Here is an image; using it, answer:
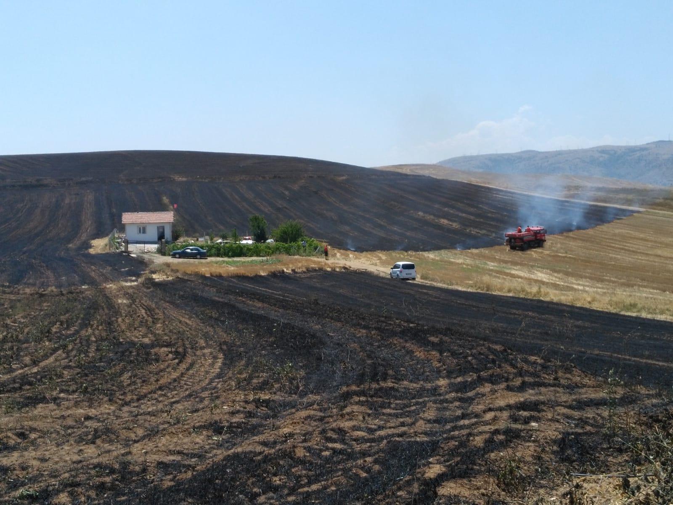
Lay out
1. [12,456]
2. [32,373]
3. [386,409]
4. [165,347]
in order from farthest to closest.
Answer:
[165,347]
[32,373]
[386,409]
[12,456]

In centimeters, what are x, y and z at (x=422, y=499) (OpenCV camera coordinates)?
(111, 319, 805)

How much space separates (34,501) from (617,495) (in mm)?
7668

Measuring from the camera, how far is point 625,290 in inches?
1487

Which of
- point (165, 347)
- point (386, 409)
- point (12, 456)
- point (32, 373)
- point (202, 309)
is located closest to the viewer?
point (12, 456)

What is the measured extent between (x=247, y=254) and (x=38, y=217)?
104 ft

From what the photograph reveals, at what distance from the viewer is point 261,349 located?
1902 centimetres

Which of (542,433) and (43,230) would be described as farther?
(43,230)

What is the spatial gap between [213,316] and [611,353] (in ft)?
48.8

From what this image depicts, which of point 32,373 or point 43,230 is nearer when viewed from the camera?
point 32,373

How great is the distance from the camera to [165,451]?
412 inches

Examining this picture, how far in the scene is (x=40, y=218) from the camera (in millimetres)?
69938

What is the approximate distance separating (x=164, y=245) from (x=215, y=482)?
4997 centimetres

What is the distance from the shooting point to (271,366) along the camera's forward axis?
16.6m

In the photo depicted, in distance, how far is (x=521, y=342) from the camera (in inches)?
766

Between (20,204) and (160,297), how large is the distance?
53516 millimetres

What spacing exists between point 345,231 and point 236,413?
5327cm

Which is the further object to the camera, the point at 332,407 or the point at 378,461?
the point at 332,407

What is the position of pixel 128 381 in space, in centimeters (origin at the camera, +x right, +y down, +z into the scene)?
(-519, 320, 1548)

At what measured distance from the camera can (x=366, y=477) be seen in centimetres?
902

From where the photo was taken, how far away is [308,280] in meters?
38.5

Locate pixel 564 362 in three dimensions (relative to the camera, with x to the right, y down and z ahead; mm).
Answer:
(6093, 2931, 16625)

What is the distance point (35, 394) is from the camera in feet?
46.3
